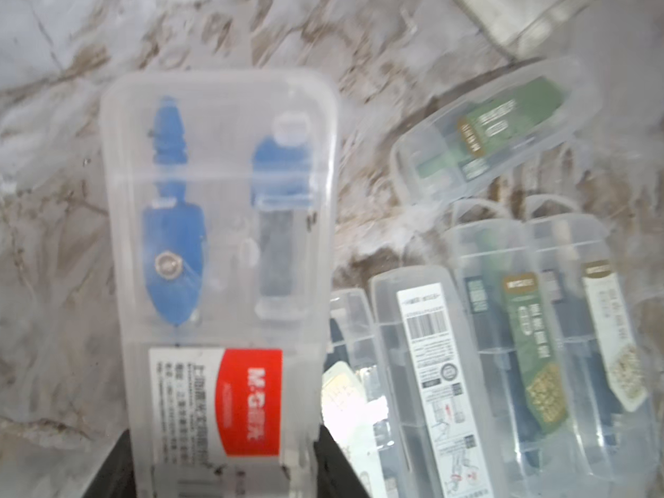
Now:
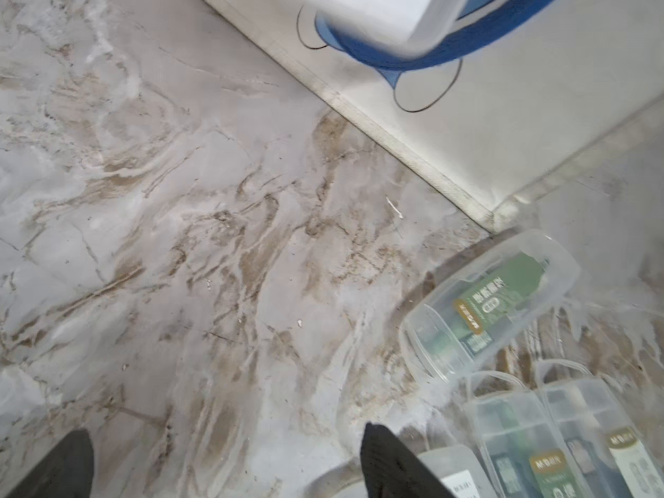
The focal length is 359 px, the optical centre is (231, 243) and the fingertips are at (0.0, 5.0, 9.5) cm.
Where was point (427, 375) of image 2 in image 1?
[413, 200]
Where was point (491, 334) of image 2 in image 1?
[489, 162]
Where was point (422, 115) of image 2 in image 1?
out of view
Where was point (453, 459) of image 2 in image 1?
[425, 275]
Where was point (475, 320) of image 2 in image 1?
[476, 142]
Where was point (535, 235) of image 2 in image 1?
[562, 61]
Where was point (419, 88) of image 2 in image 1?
out of view
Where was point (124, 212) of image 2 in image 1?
out of view
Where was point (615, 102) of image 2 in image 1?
out of view
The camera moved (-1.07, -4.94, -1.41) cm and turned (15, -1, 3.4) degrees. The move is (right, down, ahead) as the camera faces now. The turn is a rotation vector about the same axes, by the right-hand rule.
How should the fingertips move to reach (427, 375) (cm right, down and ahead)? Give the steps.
Match in image 1: (413, 200)
Lens distortion: small, but non-square pixels can throw off triangulation
Estimated depth: about 20.7 cm
Right of the camera: about 11.4 cm
Down from the camera: about 7.1 cm
From the fingertips = (right, down, depth) - fingertips = (11.4, 7.1, 20.7) - (0.0, 5.0, 9.5) = (11.4, 2.1, 11.2) cm
If I closed now, would that point be between the fingertips? no
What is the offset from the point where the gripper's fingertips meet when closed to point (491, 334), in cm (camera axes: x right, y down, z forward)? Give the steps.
Match in image 1: (489, 162)
Lens distortion: small, but non-square pixels can throw off triangulation
Estimated depth: about 21.1 cm
Right of the camera: about 15.4 cm
Down from the camera: about 5.0 cm
From the fingertips = (right, down, depth) - fingertips = (15.4, 5.0, 21.1) - (0.0, 5.0, 9.5) = (15.4, 0.0, 11.6) cm
If I closed now, would that point be between the fingertips? no
